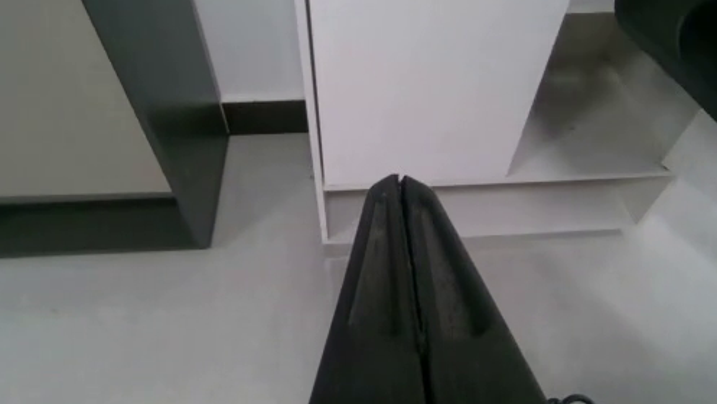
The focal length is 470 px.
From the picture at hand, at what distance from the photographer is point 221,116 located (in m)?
0.83

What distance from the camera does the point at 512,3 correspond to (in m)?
0.44

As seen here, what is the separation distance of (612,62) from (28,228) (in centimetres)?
94.8

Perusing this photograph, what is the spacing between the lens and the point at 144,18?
1.737 ft

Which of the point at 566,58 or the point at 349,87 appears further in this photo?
the point at 566,58

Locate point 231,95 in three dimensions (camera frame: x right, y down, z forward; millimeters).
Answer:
(-221, -184, 827)

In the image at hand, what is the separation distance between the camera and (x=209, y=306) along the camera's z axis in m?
0.66

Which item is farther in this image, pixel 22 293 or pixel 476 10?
pixel 22 293

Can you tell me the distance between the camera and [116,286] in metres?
0.68

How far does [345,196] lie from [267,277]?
165mm

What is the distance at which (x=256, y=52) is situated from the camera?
0.77 metres

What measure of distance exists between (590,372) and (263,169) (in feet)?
1.93

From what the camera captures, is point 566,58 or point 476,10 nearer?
point 476,10

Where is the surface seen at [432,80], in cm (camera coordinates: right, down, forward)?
(7.8, -12.9, 50.1)

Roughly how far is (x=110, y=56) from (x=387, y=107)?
284 mm

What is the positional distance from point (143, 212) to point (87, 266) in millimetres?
111

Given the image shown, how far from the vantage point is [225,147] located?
2.768 ft

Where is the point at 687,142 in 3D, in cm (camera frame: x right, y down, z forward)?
(41.6, -7.6, 58.9)

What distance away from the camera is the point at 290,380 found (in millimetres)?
593

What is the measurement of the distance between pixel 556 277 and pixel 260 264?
0.44 metres

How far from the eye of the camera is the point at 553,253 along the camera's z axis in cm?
72.1
